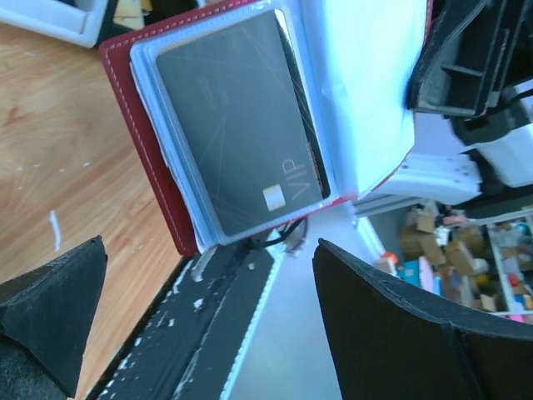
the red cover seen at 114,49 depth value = 14.3cm
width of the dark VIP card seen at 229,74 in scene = 5.2cm
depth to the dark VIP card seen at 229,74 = 14.3cm
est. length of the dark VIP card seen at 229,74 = 8.3cm
